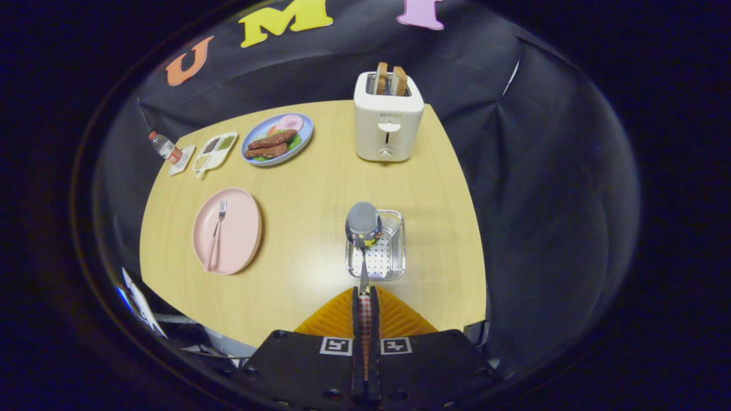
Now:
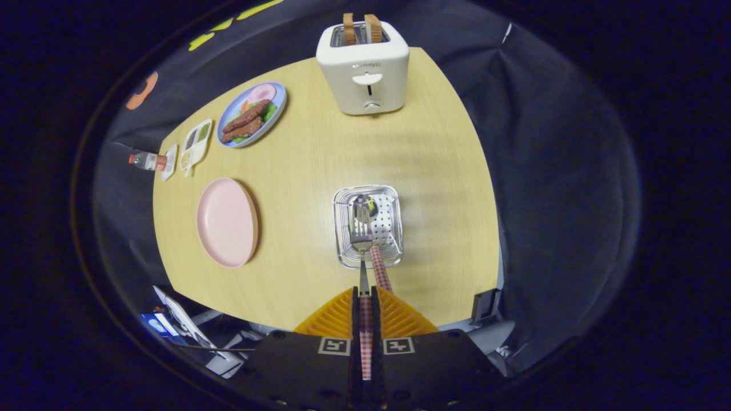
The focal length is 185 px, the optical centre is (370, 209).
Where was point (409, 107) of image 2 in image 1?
[413, 160]
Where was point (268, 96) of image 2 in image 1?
[295, 126]
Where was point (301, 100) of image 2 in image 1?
[324, 138]
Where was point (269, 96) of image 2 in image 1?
[296, 127]
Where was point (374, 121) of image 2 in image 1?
[383, 168]
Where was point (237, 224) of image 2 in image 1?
[236, 235]
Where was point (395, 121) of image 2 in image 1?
[401, 171]
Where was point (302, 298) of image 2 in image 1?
[285, 320]
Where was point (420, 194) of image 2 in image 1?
[417, 235]
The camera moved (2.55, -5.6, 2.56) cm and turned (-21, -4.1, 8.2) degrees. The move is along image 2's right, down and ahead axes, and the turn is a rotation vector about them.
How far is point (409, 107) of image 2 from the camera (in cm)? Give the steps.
In image 1: (413, 160)
Lens distortion: too large to triangulate
Depth by eye ≈ 31.8 cm
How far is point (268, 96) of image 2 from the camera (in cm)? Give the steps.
In image 1: (295, 126)
Lens distortion: too large to triangulate
Depth by eye ≈ 30.9 cm
